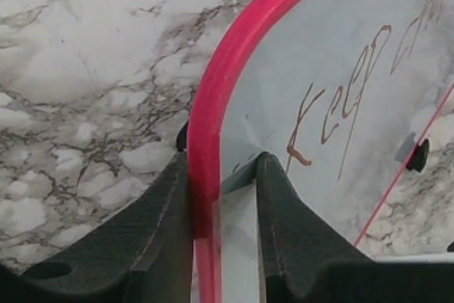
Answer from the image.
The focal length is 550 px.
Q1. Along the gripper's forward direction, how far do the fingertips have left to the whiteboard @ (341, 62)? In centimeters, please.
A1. 4.0 cm

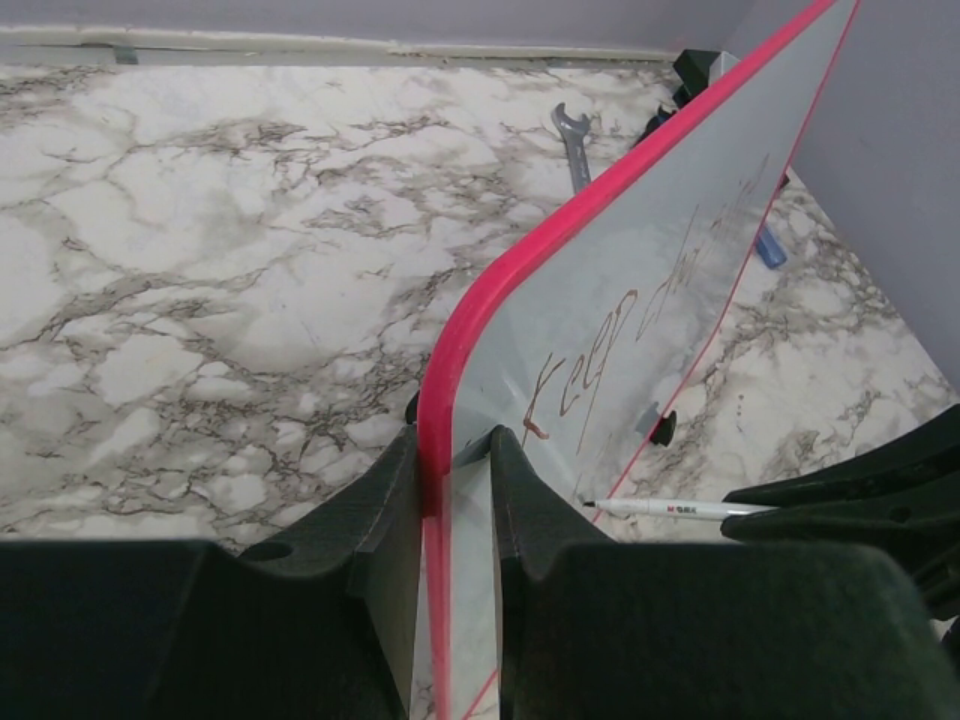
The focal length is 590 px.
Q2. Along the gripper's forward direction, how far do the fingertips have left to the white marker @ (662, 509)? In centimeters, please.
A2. 6.5 cm

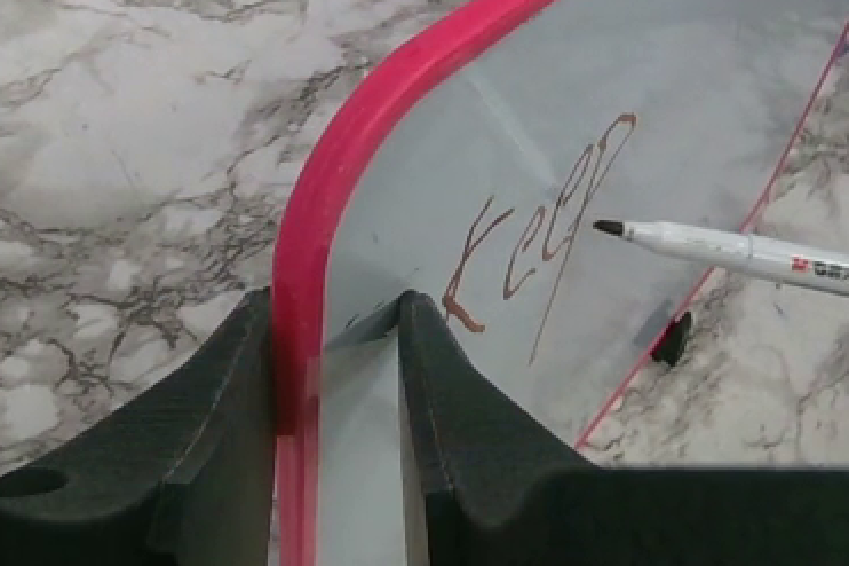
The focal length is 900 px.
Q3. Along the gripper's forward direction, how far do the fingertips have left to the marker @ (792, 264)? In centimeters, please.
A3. 4.0 cm

